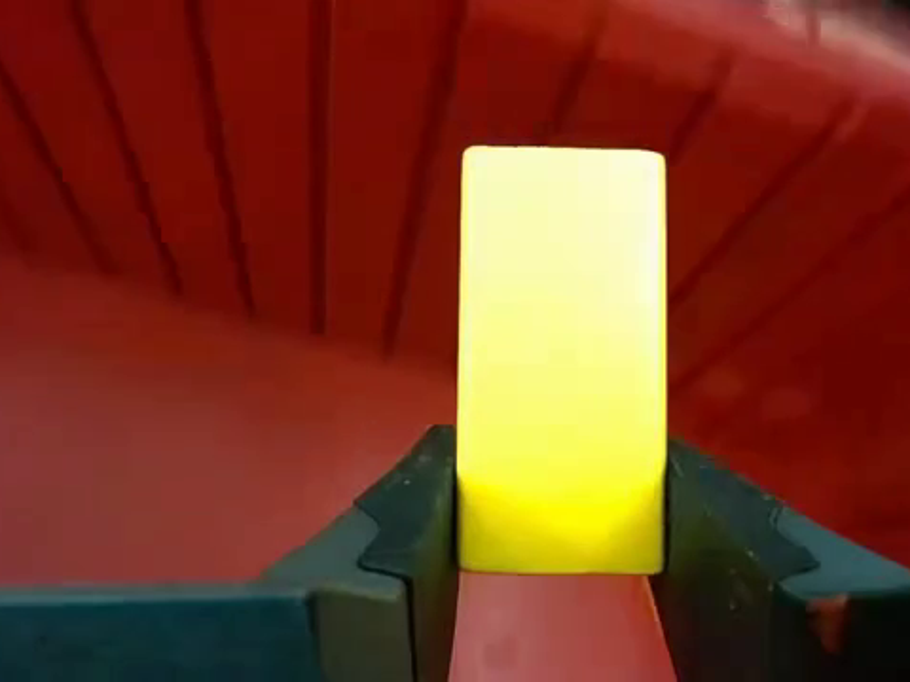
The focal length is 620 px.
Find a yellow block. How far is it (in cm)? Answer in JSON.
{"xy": [560, 341], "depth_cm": 9.1}
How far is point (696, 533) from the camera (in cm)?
7.7
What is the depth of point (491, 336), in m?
0.091
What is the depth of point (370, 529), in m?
0.068
